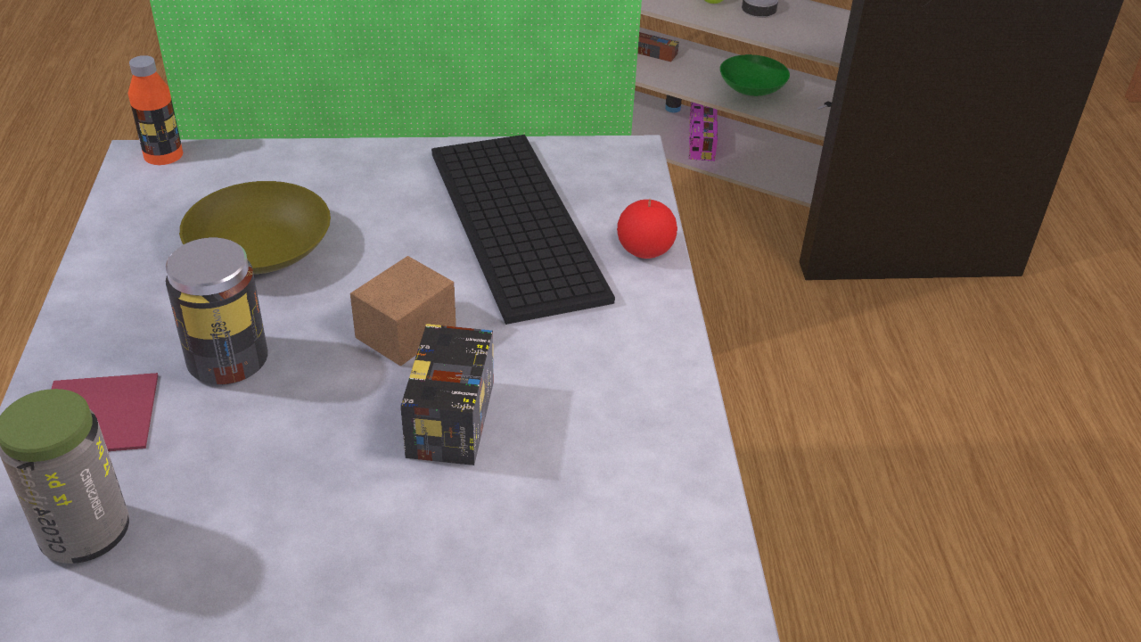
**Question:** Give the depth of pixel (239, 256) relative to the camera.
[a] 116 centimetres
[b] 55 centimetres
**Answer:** [a] 116 centimetres

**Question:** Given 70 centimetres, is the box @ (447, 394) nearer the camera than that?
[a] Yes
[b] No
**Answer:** [b] No

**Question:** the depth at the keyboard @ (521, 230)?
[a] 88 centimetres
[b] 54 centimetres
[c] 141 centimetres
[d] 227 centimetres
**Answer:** [c] 141 centimetres

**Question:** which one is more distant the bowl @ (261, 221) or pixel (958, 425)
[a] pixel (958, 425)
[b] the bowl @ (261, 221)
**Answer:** [a] pixel (958, 425)

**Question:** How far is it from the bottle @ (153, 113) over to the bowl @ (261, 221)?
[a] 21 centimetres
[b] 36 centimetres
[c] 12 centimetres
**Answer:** [a] 21 centimetres

